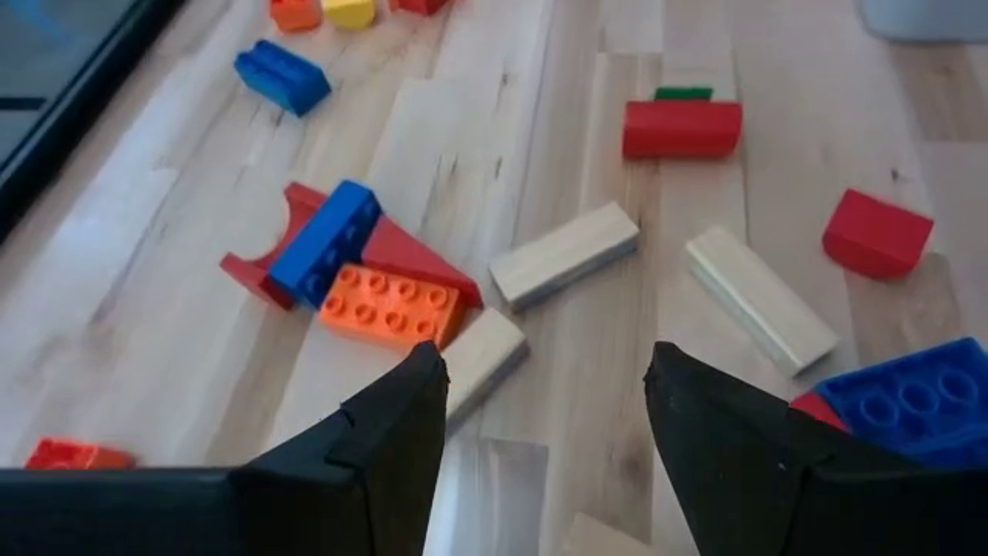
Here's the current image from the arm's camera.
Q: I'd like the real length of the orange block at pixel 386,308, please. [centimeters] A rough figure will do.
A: 7 cm
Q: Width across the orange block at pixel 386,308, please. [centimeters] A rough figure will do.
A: 3 cm
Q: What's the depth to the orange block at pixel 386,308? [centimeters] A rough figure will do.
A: 24 cm
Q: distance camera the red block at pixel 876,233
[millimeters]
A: 227 mm
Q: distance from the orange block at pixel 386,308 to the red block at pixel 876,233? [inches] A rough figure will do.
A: 9 in
